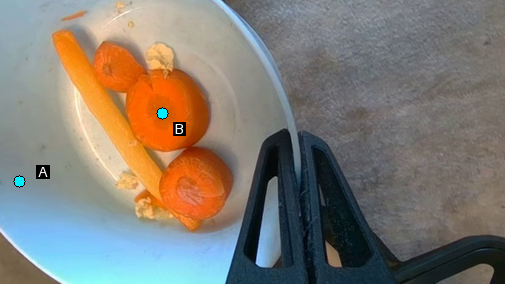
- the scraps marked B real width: 2.9 cm
